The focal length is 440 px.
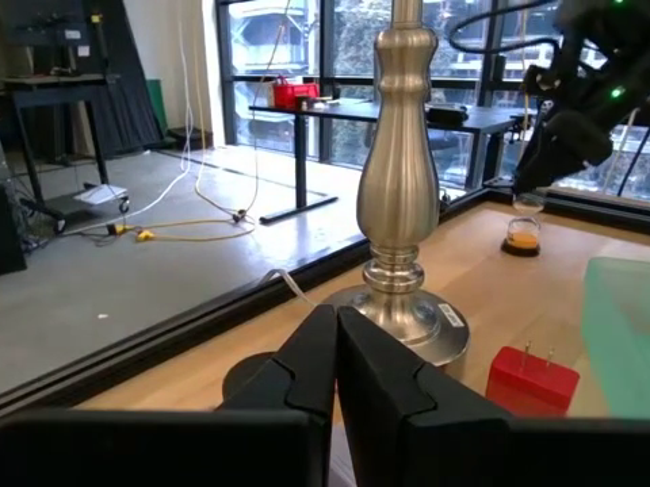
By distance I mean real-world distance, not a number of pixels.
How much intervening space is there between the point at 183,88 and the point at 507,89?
10.552 feet

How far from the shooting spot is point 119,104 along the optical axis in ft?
13.86

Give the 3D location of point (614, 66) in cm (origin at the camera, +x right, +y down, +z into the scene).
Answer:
(29.1, -17.9, 46.5)

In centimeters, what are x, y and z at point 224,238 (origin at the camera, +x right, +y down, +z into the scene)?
(-65.0, -3.0, 277.2)

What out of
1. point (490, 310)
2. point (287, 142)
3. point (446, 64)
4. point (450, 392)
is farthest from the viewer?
point (287, 142)

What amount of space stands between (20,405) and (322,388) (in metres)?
0.32

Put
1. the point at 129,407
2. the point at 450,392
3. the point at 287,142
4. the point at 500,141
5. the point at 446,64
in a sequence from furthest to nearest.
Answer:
1. the point at 287,142
2. the point at 446,64
3. the point at 500,141
4. the point at 129,407
5. the point at 450,392

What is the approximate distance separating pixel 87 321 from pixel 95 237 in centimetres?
104.5

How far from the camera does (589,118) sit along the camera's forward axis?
0.47 metres

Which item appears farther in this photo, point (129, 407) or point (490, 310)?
point (490, 310)

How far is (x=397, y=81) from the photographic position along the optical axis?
0.935ft

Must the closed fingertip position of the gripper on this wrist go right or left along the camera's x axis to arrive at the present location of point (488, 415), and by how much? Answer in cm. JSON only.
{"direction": "right", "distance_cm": 1.9}

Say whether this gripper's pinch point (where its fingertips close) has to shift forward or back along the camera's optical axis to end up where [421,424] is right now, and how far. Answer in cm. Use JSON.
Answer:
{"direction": "back", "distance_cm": 5.4}

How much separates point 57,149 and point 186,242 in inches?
67.76

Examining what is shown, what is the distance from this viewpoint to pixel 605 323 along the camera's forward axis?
1.130ft

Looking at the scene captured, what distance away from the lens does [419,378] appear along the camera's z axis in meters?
0.07

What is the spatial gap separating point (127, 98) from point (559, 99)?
4.57 metres

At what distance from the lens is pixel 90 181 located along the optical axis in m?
3.55

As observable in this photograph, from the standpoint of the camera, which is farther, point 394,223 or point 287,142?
point 287,142

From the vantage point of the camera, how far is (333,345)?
0.08 meters

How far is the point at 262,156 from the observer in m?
4.75

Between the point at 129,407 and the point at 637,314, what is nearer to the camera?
the point at 129,407

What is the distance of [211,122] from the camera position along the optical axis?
470.7 cm

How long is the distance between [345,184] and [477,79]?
4.236 ft

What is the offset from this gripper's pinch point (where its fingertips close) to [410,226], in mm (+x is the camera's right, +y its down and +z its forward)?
(57, -32, 200)

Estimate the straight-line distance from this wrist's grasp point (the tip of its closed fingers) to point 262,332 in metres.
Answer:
0.30

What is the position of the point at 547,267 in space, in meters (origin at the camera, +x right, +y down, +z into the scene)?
(0.264, 0.028, 0.541)
